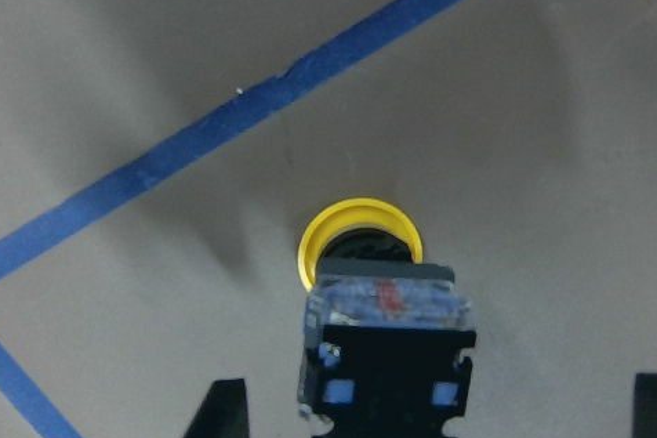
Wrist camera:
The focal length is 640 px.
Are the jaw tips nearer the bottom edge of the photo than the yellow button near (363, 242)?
yes
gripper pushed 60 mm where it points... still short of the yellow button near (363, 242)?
no
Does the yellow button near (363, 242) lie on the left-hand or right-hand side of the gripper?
left
